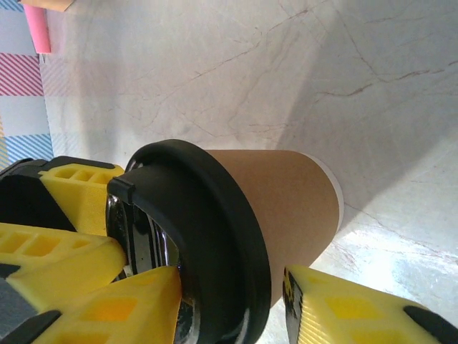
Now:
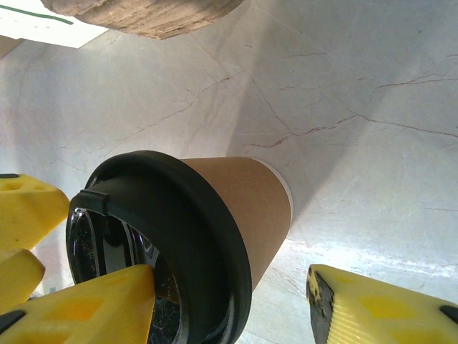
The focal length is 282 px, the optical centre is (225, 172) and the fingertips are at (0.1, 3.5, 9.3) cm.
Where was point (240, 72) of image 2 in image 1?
[322, 3]
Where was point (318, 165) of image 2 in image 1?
[407, 122]
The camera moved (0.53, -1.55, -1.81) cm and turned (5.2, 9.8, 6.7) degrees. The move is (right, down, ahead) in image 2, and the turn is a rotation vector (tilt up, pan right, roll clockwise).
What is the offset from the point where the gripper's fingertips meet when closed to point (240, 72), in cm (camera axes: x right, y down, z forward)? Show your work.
In image 1: (322, 3)
Lens distortion: small
With the camera's turn undone = (322, 3) rotated by (-5.2, -9.8, -6.7) degrees = (250, 35)
Parallax in y = 35 - 72 = -37 px
Pixels from centre = 35 - 172 = -137 px
Depth = (focal length · move down - pixels from centre · move ahead) / parallax = (282 · (-1.55) - (-137) · (-1.81)) / (-37) = (-437.1 - 247.97) / (-37) = -685.07 / (-37) = 18.5 cm
Right of the camera = (x - centre x) · depth / focal length = (240 - 225) · 18.5 / 282 = 1.0 cm
Down from the camera = (y - centre y) · depth / focal length = (72 - 172) · 18.5 / 282 = -6.6 cm
From the fingertips = (right, down, depth) - fingertips = (1.0, -6.6, 18.5) - (0.1, 3.5, 9.3) = (0.9, -10.1, 9.2) cm
Would closing now pinch that exact spot? no
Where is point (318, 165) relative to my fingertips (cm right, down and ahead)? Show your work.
In image 1: (407, 122)
Lens distortion: small
With the camera's turn undone = (407, 122) rotated by (-5.2, -9.8, -6.7) degrees = (338, 135)
Parallax in y = 135 - 165 = -30 px
Pixels from centre = 135 - 172 = -37 px
Depth = (focal length · move down - pixels from centre · move ahead) / parallax = (282 · (-1.55) - (-37) · (-1.81)) / (-30) = (-437.1 - 66.97) / (-30) = -504.07 / (-30) = 16.8 cm
Right of the camera = (x - centre x) · depth / focal length = (318 - 225) · 16.8 / 282 = 5.5 cm
Down from the camera = (y - centre y) · depth / focal length = (165 - 172) · 16.8 / 282 = -0.4 cm
From the fingertips = (right, down, depth) - fingertips = (5.5, -0.4, 16.8) - (0.1, 3.5, 9.3) = (5.4, -3.9, 7.5) cm
Would closing now pinch that exact spot? no
